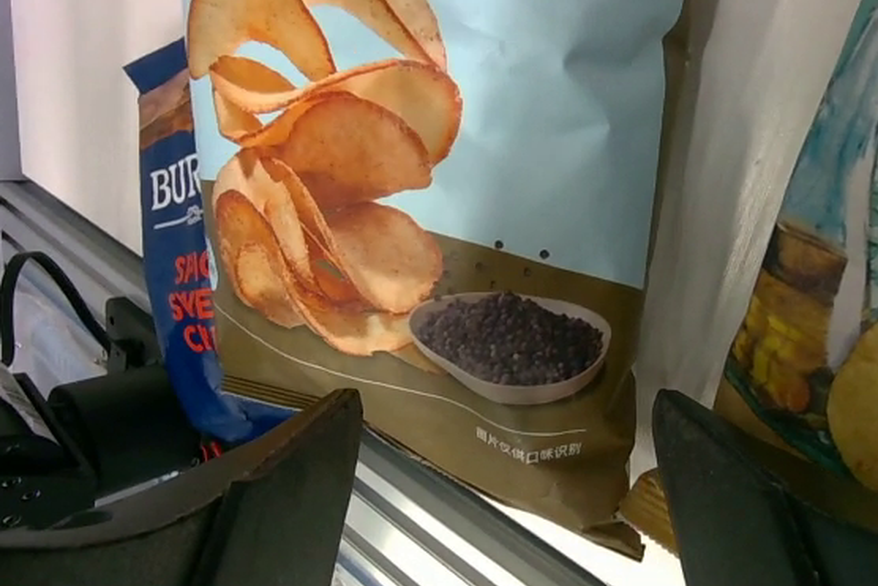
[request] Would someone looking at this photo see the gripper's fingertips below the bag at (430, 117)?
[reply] yes
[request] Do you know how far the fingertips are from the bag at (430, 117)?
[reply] 7 cm
